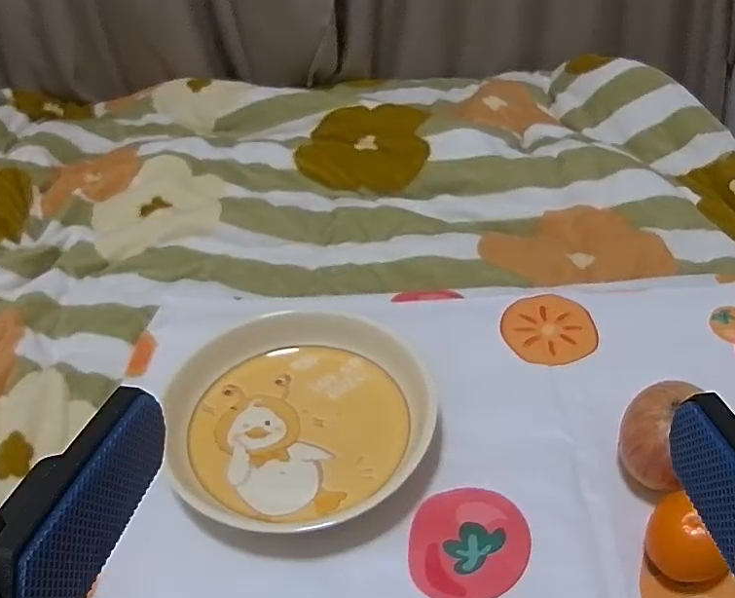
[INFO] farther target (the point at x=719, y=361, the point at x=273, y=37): The point at x=273, y=37.
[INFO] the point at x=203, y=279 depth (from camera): 0.9 m.
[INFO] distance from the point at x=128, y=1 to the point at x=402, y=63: 0.7 m.
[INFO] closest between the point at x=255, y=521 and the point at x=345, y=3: The point at x=255, y=521.
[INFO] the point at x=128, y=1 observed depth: 1.3 m.
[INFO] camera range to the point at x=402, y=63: 1.4 m.
